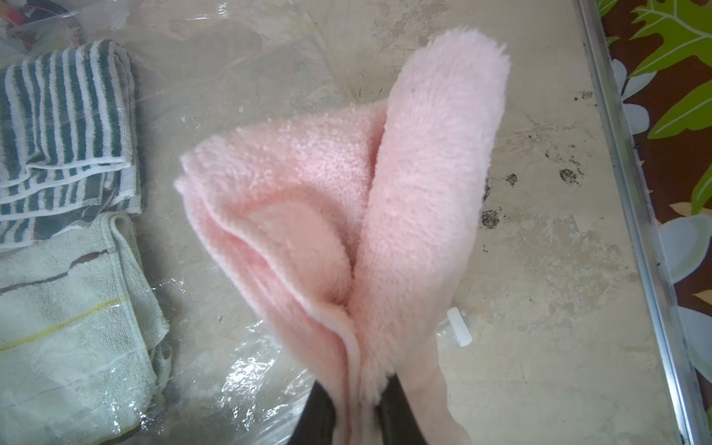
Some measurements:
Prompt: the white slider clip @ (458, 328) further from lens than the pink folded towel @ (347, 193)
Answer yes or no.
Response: yes

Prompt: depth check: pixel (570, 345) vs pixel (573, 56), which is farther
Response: pixel (573, 56)

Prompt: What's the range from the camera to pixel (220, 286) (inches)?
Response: about 10.5 inches

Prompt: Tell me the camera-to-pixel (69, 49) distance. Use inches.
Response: about 11.0 inches

